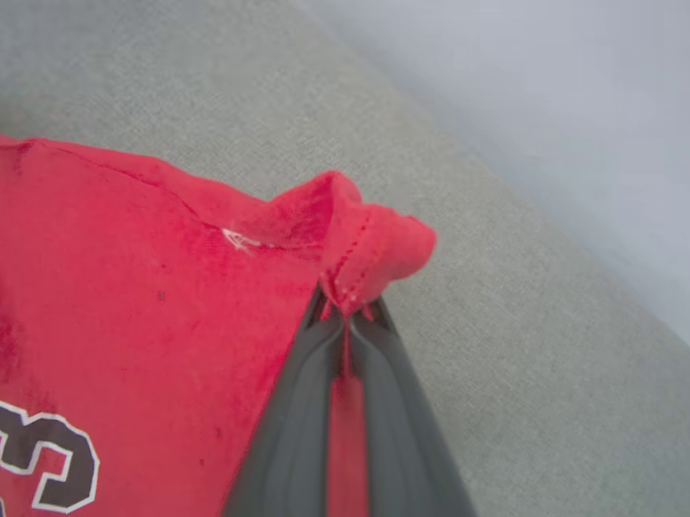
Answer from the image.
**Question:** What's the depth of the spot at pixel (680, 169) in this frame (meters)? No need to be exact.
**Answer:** 0.34 meters

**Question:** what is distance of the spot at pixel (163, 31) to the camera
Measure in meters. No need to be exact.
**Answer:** 0.29 meters

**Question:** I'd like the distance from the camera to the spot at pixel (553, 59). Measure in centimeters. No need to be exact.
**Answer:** 35 centimeters

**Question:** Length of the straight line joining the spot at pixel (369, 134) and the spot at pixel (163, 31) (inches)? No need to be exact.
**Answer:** 8 inches

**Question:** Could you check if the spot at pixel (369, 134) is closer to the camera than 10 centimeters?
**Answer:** no

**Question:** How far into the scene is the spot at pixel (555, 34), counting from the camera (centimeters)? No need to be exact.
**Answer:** 33 centimeters

